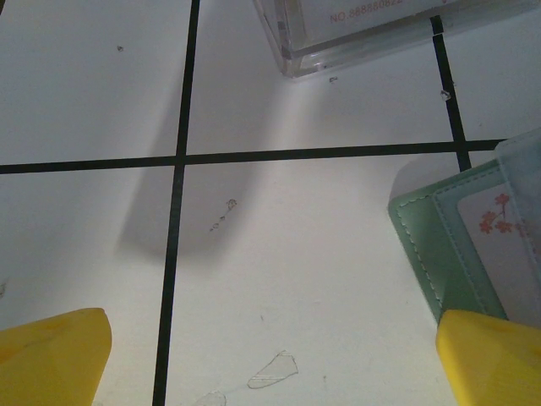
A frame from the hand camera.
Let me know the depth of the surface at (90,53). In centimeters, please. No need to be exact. Approx. 15 centimeters
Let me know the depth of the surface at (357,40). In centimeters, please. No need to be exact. Approx. 13 centimeters
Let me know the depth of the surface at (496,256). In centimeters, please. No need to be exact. Approx. 10 centimeters
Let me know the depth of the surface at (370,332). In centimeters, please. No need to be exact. Approx. 10 centimeters
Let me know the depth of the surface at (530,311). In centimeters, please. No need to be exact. Approx. 9 centimeters
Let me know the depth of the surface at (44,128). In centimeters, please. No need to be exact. Approx. 14 centimeters
